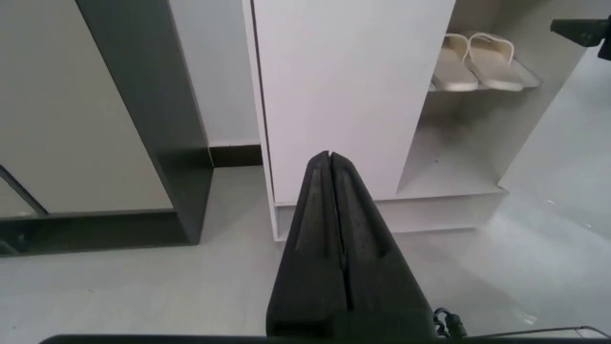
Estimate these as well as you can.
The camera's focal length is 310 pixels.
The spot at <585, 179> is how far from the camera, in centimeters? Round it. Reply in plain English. That's 51 cm.
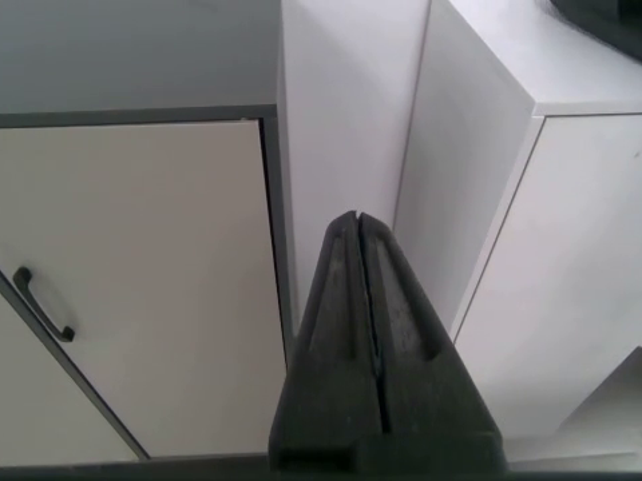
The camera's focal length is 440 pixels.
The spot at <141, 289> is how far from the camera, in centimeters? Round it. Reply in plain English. That's 37 cm.
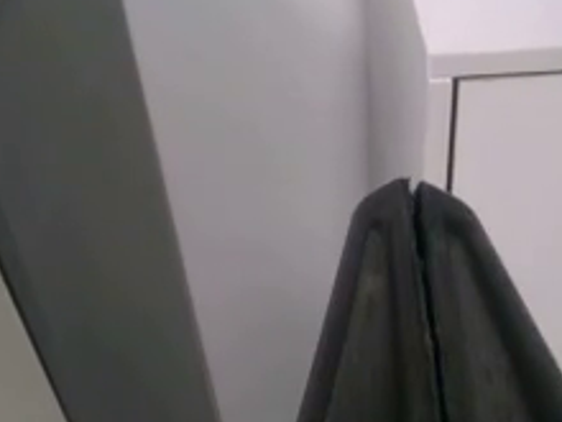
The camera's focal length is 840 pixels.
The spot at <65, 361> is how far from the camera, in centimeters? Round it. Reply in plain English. That's 39 cm.
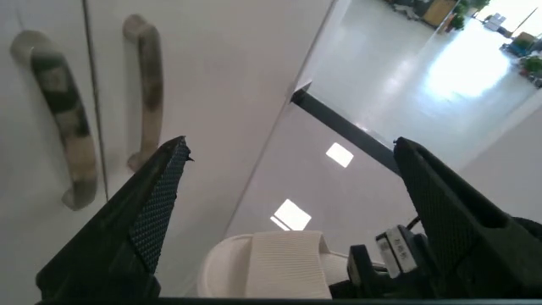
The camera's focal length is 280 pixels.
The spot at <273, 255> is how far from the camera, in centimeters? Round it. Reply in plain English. That's 28 cm.
